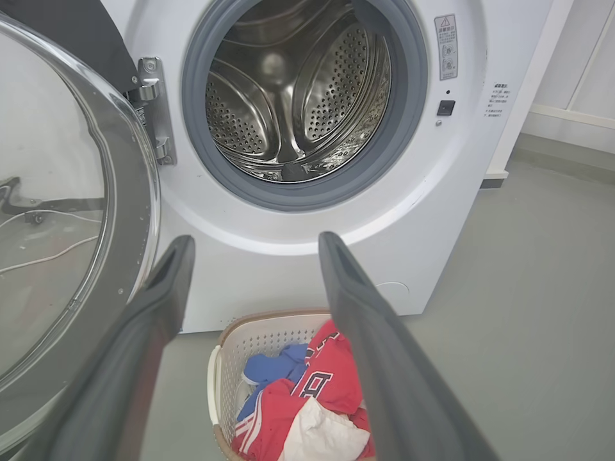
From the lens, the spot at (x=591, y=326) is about 31.4 in away.
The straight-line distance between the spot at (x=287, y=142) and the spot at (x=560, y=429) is 32.8 in.
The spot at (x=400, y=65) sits 17.4 in from the camera.
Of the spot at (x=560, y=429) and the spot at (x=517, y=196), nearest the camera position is the spot at (x=560, y=429).
